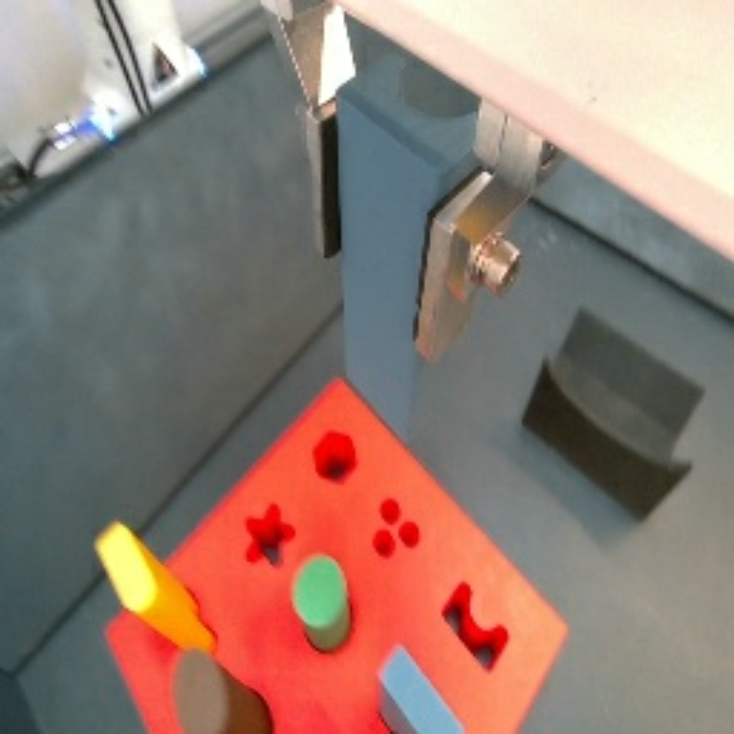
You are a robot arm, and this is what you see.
the camera and point x=182, y=216 more than 99 centimeters apart? Reply YES or NO. NO
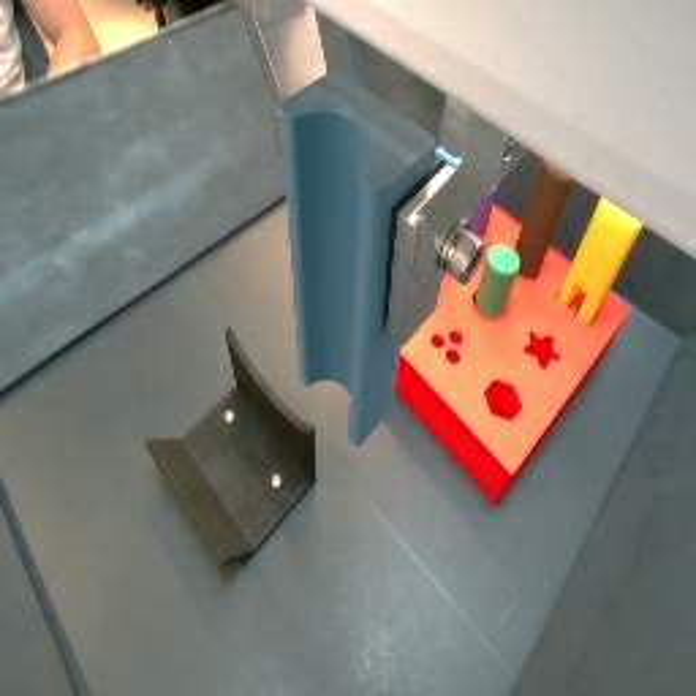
the camera and point x=672, y=466 more than 23 centimeters apart? Reply YES or NO. YES
